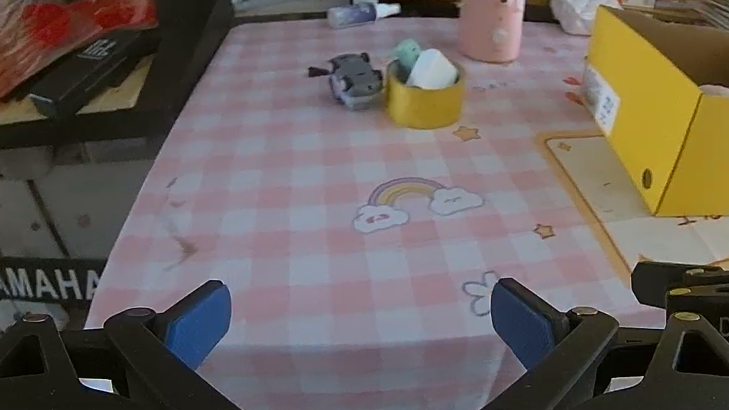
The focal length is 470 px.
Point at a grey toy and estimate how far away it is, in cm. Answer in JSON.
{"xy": [352, 82], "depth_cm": 44.9}
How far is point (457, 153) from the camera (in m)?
0.413
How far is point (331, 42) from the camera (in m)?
0.636
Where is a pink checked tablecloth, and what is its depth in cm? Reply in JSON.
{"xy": [298, 192], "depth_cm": 37.1}
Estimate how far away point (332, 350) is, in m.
0.258
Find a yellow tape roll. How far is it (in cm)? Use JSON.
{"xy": [425, 102], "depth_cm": 43.5}
